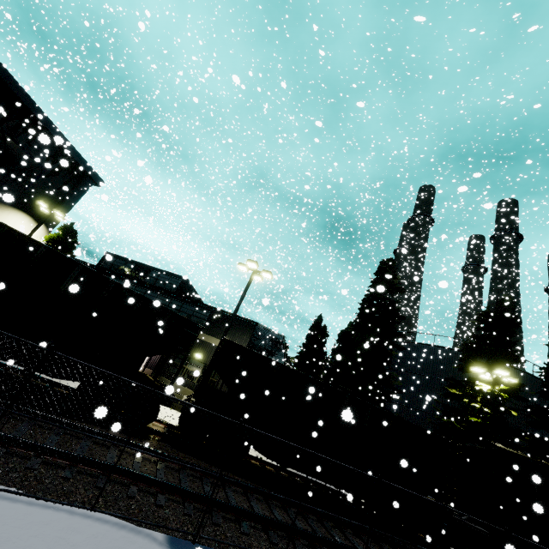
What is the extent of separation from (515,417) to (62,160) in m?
32.6

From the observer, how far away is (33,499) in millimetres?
4555

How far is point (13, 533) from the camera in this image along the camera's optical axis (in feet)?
12.4

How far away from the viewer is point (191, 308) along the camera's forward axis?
75.2 feet

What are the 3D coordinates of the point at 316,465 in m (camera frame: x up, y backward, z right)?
(-7.91, -11.38, 1.72)

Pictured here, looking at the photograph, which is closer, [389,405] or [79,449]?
[79,449]

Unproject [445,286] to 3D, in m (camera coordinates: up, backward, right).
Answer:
(-0.11, -2.69, 1.68)

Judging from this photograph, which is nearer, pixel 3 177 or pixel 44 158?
pixel 3 177

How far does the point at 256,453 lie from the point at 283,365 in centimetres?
807

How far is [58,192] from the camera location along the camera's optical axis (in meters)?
25.6

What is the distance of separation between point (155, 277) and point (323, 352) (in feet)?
61.2

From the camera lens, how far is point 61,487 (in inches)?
200

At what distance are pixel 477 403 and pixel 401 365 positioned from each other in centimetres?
947

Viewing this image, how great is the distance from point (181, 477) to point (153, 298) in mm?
18412

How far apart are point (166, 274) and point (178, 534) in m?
25.3

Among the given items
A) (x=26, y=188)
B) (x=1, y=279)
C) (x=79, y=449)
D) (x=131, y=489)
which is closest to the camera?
(x=131, y=489)

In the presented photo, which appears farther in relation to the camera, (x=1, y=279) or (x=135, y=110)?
(x=1, y=279)

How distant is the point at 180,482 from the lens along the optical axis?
24.0 ft

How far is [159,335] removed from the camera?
10.7 m

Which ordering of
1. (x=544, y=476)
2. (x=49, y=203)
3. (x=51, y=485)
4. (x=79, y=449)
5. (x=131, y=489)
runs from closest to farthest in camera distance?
(x=51, y=485)
(x=131, y=489)
(x=79, y=449)
(x=544, y=476)
(x=49, y=203)

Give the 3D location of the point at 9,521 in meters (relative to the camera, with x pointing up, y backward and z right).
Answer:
(-3.51, -3.89, -3.76)

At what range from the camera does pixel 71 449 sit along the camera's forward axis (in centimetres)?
660

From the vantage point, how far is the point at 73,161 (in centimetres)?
2572
